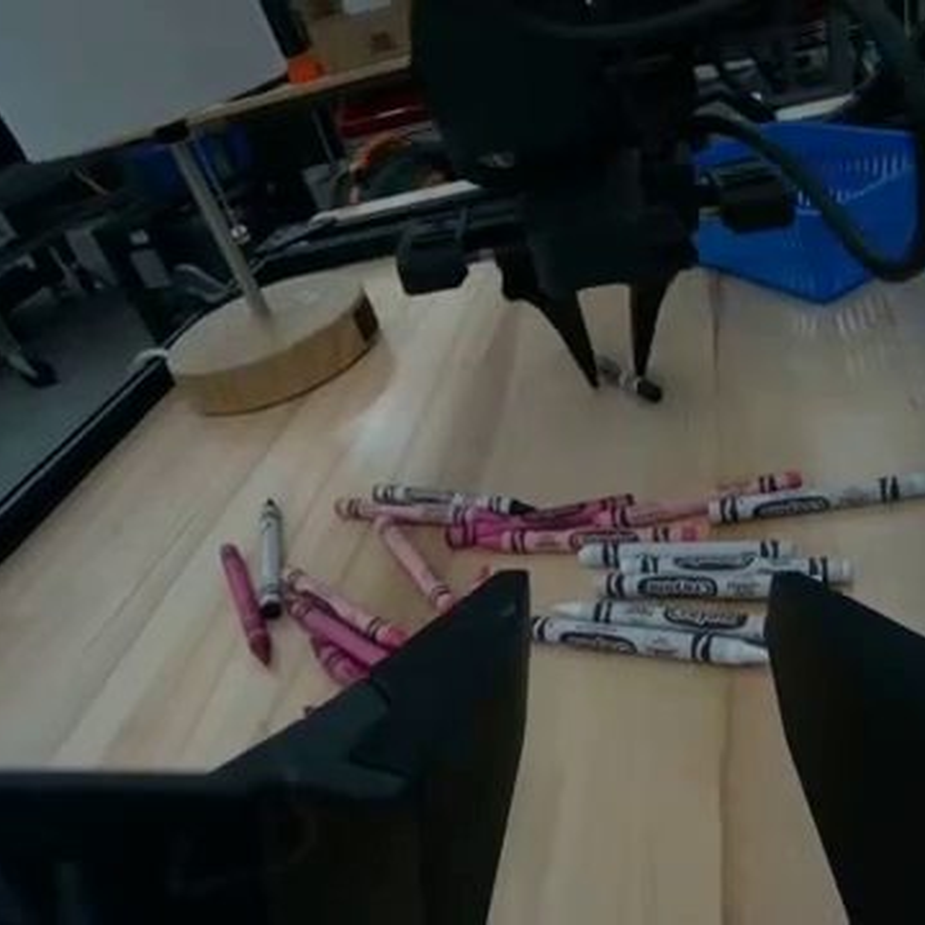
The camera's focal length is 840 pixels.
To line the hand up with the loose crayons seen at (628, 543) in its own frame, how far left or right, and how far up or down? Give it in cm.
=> right by 0.7; down by 8.3
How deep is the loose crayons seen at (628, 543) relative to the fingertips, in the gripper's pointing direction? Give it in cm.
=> 19.9
